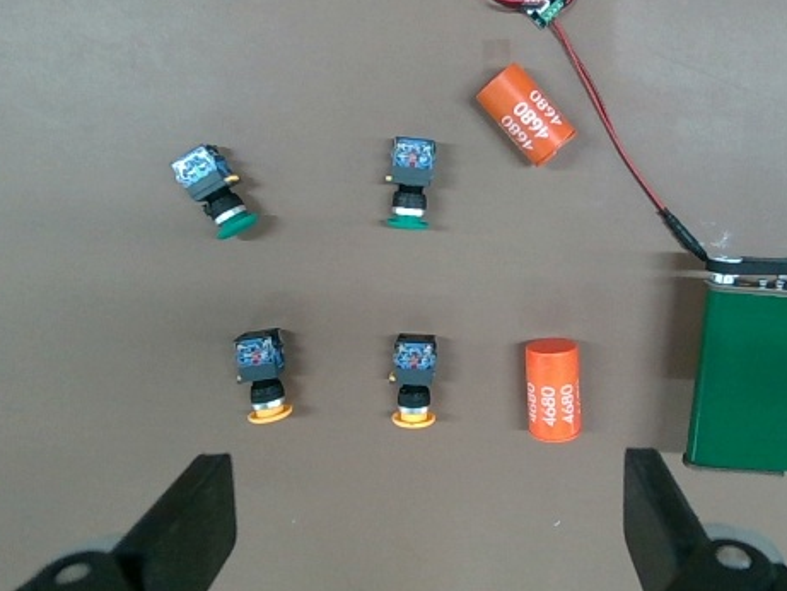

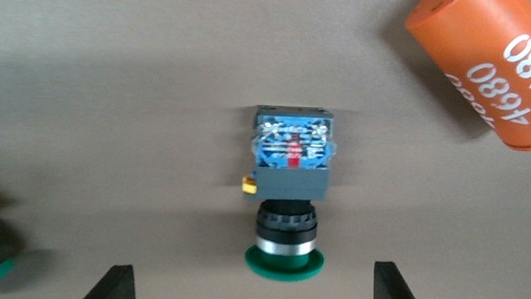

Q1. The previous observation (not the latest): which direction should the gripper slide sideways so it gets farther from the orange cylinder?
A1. Left.

